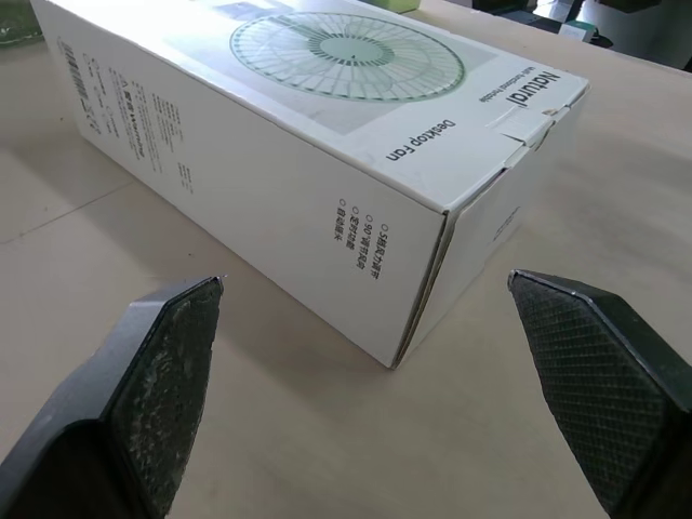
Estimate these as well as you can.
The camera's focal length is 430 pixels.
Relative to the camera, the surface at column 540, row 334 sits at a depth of 3.5 inches.
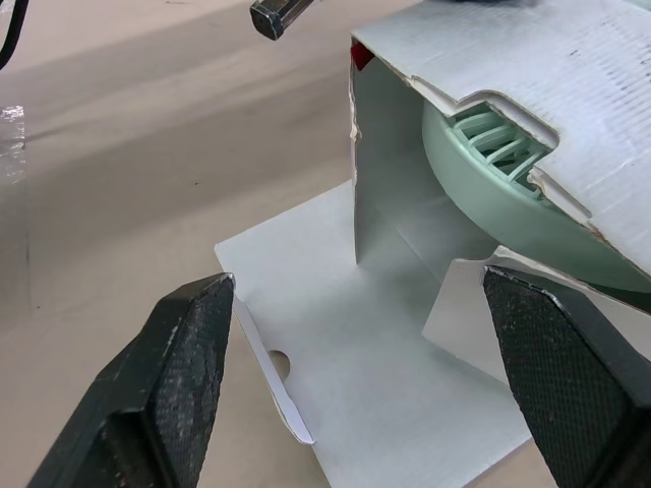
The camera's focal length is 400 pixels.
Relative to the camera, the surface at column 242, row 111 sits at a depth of 10.1 inches.
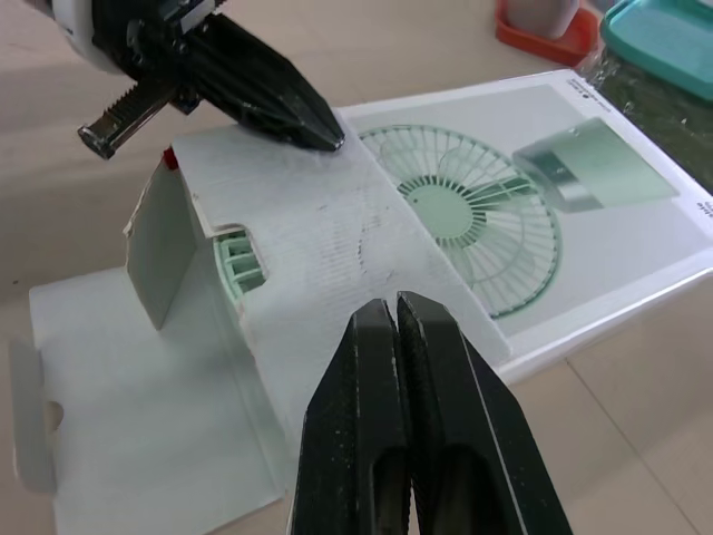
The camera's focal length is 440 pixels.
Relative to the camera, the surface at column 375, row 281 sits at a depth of 6.4 inches.
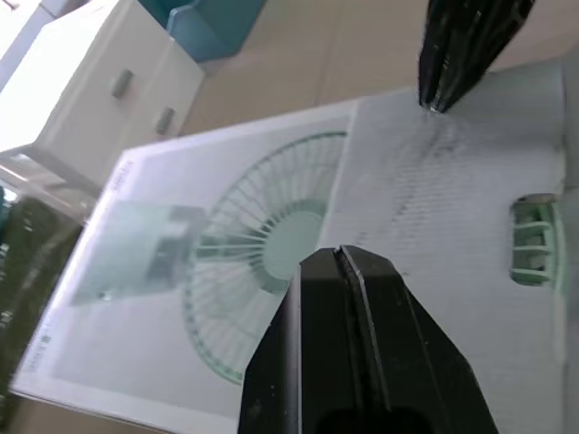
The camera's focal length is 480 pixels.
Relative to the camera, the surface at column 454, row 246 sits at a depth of 6.0 inches.
